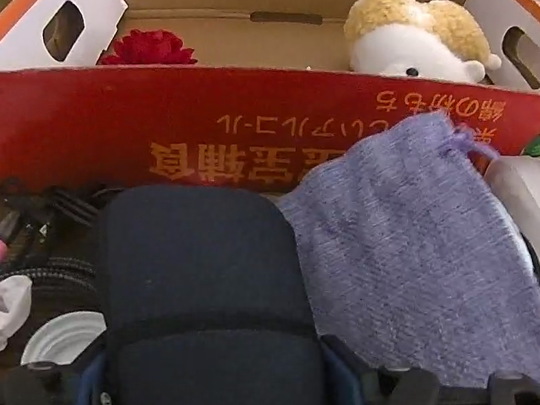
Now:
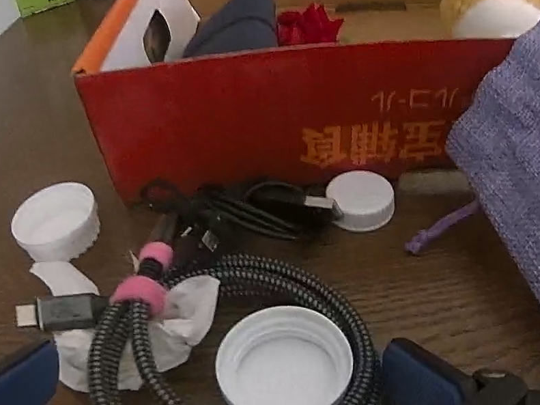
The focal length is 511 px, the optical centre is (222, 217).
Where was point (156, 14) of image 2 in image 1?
[67, 5]
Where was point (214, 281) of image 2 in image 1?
[28, 282]
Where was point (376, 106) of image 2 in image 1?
[222, 128]
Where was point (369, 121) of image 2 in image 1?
[216, 142]
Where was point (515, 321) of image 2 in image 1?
hidden
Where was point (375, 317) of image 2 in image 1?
hidden
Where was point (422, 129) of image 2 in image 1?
[269, 154]
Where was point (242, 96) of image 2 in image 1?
[95, 107]
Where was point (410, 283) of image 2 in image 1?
hidden
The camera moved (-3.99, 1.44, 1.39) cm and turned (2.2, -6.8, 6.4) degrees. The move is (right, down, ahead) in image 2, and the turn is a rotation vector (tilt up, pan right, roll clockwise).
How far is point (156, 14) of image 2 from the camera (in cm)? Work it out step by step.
Match in image 1: (67, 5)
Lens distortion: too large to triangulate
Estimated depth: about 30.7 cm
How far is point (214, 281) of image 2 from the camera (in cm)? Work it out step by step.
Match in image 1: (28, 282)
Lens distortion: too large to triangulate
Estimated depth: about 16.1 cm
